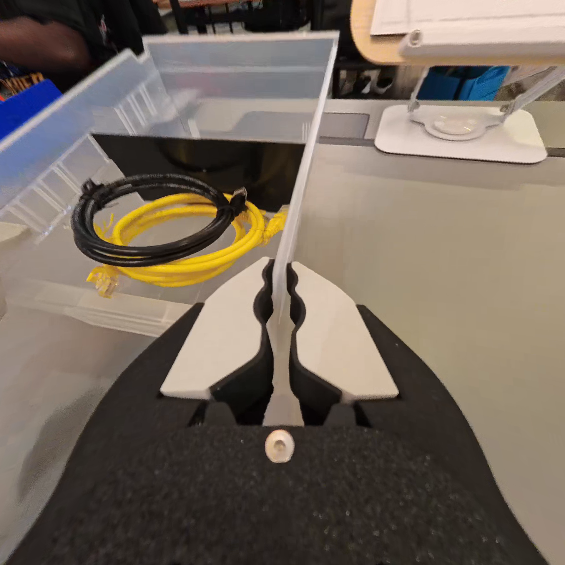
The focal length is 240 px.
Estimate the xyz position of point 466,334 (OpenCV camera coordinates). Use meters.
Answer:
(0.160, 0.045, 0.207)

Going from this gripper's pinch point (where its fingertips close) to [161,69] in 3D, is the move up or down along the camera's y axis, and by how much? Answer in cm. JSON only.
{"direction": "up", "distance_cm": 23.6}

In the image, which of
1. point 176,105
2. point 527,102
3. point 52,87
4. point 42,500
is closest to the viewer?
point 42,500

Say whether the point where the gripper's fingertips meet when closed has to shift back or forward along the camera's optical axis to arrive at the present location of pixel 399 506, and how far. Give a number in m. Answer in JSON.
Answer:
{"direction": "back", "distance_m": 0.101}

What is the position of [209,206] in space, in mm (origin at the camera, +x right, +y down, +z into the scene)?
(-69, -72, 223)

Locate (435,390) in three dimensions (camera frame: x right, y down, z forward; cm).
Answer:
(4.1, 2.9, 6.4)

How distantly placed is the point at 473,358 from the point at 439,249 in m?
0.119

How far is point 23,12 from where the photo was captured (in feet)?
2.129

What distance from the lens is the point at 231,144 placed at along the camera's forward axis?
19.5cm

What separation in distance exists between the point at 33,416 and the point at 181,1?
8.842ft

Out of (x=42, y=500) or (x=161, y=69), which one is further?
(x=161, y=69)

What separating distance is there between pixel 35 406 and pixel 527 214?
54.0 cm

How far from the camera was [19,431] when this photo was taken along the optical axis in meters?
0.199

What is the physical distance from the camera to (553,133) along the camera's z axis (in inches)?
13.97

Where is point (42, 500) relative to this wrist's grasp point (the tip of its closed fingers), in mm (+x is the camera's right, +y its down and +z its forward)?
(-173, 168, 28)

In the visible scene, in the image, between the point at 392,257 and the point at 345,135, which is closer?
the point at 392,257

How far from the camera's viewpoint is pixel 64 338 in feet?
0.803

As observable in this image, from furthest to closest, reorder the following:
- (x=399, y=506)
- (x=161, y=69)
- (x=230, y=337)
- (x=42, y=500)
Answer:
(x=161, y=69), (x=42, y=500), (x=230, y=337), (x=399, y=506)

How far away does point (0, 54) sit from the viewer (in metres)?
0.690

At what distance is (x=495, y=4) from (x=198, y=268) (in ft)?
1.240

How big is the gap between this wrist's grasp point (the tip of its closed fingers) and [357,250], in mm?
157

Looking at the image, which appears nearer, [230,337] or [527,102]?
[230,337]

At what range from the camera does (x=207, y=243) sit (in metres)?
0.167

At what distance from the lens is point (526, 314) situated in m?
0.211

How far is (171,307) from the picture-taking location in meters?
0.157

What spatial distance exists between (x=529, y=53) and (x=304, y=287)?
1.155ft

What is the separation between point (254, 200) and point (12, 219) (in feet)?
0.601
